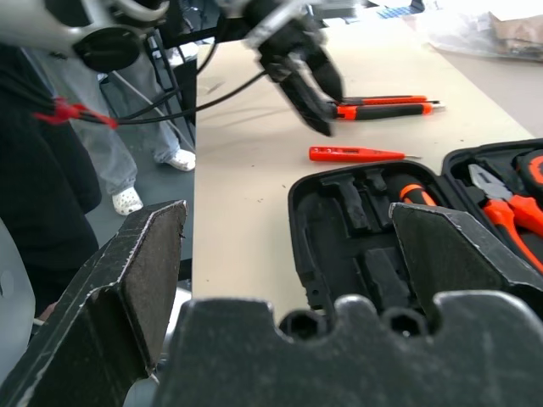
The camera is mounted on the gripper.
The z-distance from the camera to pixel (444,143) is 14.8 inches.
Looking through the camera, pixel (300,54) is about 12.0 inches away.
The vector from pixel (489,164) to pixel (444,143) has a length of 2.7 inches.
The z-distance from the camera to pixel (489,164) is 12.3 inches.
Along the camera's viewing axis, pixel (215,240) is 12.5 inches out.
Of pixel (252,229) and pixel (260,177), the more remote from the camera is pixel (260,177).
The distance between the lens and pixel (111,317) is 2.3 inches.
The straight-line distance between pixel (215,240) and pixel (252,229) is 1.4 inches.
